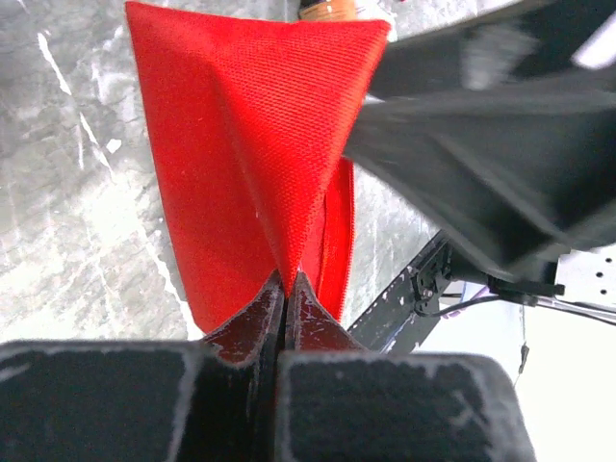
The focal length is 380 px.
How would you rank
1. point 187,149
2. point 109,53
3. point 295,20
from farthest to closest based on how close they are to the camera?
point 295,20
point 109,53
point 187,149

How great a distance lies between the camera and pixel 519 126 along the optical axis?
0.106 meters

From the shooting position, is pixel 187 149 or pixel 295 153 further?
pixel 187 149

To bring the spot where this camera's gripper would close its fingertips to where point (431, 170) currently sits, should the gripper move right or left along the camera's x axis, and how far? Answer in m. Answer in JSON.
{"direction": "right", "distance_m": 0.039}

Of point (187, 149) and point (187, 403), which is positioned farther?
point (187, 149)

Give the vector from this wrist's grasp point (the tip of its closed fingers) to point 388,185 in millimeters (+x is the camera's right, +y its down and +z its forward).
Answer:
(27, -35, -19)

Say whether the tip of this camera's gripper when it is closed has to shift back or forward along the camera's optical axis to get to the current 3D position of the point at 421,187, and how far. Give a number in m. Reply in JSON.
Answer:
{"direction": "back", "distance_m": 0.021}

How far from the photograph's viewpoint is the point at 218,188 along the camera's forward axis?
15.1 centimetres

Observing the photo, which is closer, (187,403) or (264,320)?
(187,403)

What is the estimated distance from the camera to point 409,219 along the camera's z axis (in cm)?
47.2

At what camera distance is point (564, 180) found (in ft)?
0.373

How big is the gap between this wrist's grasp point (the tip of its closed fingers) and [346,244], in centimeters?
4.6

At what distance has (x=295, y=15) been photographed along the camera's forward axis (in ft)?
1.020

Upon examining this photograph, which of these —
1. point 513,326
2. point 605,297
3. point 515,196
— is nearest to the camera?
point 515,196

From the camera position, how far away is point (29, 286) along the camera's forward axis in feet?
0.660

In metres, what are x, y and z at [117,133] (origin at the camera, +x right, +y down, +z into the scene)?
(-0.113, -0.060, 0.225)

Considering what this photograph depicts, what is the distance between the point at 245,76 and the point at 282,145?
0.026 meters

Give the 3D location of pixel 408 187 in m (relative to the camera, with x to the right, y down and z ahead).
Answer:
(0.035, -0.016, 0.128)

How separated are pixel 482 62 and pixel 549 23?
2.4 centimetres

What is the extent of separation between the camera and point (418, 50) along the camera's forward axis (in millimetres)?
152

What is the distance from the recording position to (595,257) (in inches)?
15.91

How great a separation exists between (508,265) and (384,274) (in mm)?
321

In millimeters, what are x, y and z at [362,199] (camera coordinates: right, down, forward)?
(58, -36, 399)

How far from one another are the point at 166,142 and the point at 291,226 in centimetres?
8.3

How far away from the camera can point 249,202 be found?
141 mm

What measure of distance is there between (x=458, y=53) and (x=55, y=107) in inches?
8.00

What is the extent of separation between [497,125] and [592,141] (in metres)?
0.026
